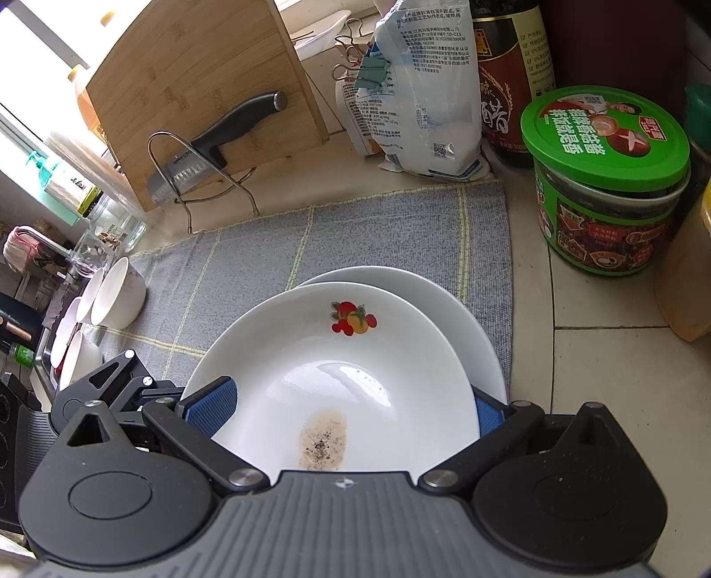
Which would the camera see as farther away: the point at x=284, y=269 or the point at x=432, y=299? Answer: the point at x=284, y=269
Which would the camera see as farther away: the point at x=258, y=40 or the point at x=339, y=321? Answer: the point at x=258, y=40
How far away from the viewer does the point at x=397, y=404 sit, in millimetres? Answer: roughly 143 millimetres
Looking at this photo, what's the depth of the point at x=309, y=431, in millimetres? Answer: roughly 165 millimetres
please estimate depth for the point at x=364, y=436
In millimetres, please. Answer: roughly 147 millimetres
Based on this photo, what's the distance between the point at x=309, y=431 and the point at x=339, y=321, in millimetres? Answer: roughly 60 millimetres
